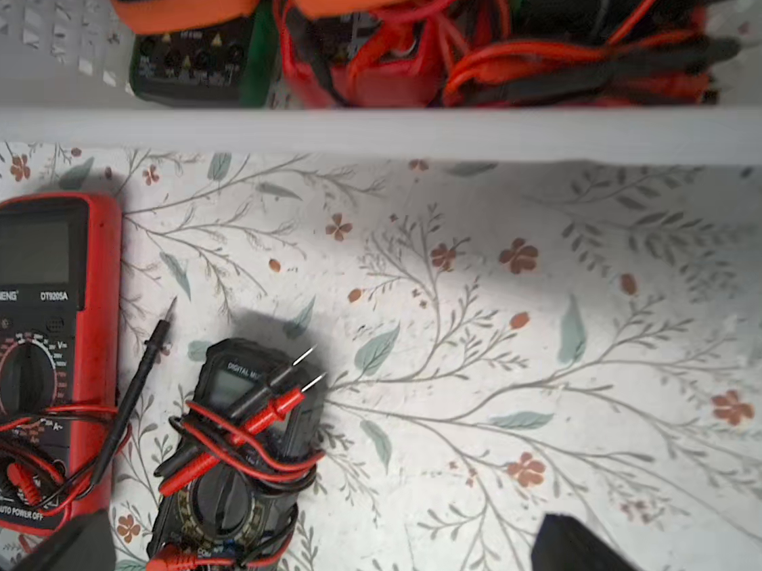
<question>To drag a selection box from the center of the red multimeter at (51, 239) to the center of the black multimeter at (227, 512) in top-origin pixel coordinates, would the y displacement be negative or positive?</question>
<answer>positive</answer>
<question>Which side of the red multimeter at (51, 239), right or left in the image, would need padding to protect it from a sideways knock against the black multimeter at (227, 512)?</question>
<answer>right</answer>
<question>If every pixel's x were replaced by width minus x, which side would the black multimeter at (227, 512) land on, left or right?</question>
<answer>right</answer>
